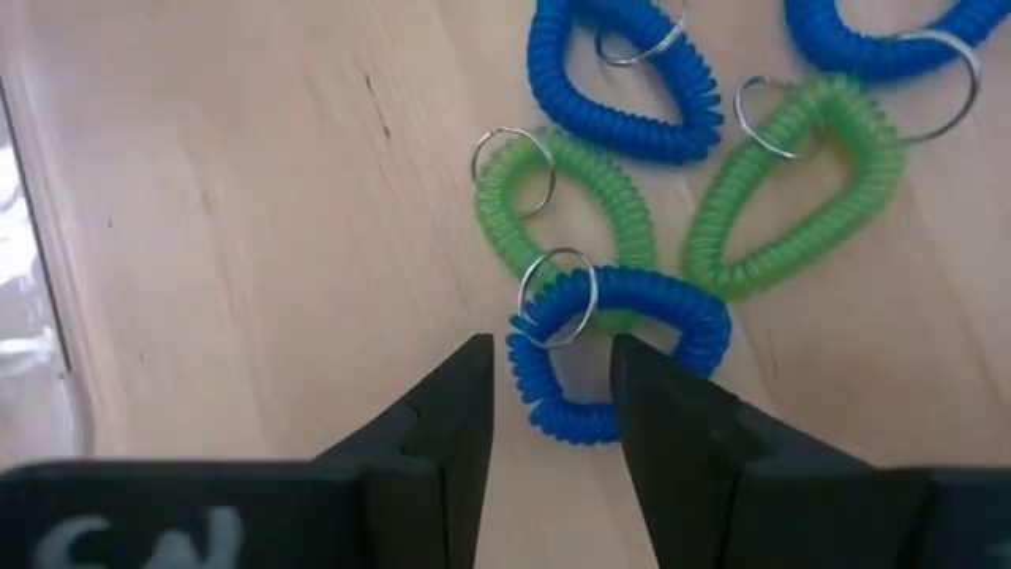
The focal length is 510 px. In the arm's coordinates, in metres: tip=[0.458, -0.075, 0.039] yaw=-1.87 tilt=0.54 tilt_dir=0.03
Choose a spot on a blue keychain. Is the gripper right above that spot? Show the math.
Blue keychain: pixel (582, 422)
Where the gripper would land: (560, 368)
Error right in the picture ≈ 0.006 m
Error up in the picture ≈ -0.013 m
Picture right, in the arm's axes = (cos(yaw), sin(yaw)) = (cos(-1.87), sin(-1.87)) = (-0.295, -0.956)
Picture up, in the arm's axes = (-sin(yaw), cos(yaw)) = (0.956, -0.295)
Move = error right * picture right + error up * picture up = 0.006 * (-0.295, -0.956) + (-0.013) * (0.956, -0.295) = (-0.014, -0.002) m
Target = tip + move = (0.458, -0.075) + (-0.014, -0.002) = (0.444, -0.077) m
Distance to move = sqrt((-0.014)^2 + (-0.002)^2) = 0.014 m
Lined up (within 0.02 m)? 0.014 < 0.02, so yes
